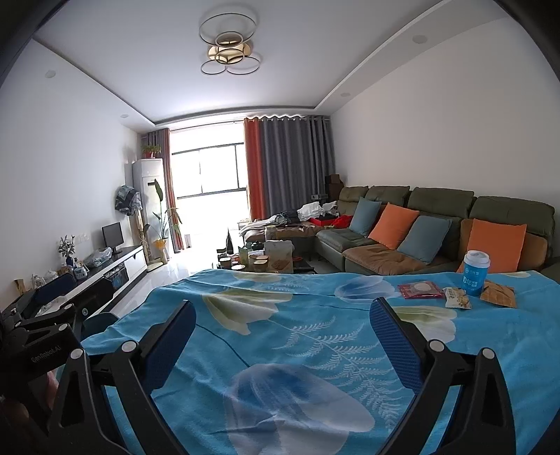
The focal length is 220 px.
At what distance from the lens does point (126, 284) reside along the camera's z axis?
79.80 inches

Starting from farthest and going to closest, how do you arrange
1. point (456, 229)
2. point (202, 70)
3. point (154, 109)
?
point (154, 109) → point (202, 70) → point (456, 229)

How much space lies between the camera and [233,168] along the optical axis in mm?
3882

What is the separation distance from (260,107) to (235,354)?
12.511 feet

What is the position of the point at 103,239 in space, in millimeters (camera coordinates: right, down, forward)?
(-2331, -40, 2084)

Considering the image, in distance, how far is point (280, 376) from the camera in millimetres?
201

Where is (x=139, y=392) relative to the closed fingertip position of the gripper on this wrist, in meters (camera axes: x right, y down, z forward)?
(-0.042, 0.006, -0.090)

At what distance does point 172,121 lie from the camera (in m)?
2.935

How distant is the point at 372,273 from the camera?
136.5cm

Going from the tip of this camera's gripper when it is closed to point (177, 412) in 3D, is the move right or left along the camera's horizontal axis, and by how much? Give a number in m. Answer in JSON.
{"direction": "left", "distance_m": 0.103}

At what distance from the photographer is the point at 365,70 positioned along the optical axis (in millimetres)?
1690

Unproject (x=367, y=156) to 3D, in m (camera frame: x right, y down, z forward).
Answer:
(1.185, -1.211, 2.685)

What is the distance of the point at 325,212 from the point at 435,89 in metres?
2.247

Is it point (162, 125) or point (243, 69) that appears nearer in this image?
point (243, 69)

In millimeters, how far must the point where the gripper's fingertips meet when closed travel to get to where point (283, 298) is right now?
253

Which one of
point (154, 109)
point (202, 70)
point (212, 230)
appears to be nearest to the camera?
point (202, 70)

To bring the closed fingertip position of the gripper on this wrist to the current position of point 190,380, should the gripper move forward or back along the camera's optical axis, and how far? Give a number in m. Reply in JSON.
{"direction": "forward", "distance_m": 0.057}

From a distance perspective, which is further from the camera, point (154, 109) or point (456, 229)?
point (154, 109)

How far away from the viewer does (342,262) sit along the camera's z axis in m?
1.886

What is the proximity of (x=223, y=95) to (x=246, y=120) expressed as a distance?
0.995 meters

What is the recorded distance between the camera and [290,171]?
147.68 inches

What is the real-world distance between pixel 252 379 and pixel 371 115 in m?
3.101

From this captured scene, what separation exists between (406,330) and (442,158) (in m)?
2.072

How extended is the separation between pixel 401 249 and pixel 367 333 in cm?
155.9

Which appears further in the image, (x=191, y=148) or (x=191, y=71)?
(x=191, y=148)

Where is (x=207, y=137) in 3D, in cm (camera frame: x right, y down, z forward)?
(-144.6, -202.2, 357.5)

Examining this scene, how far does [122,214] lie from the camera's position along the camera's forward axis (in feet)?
8.574
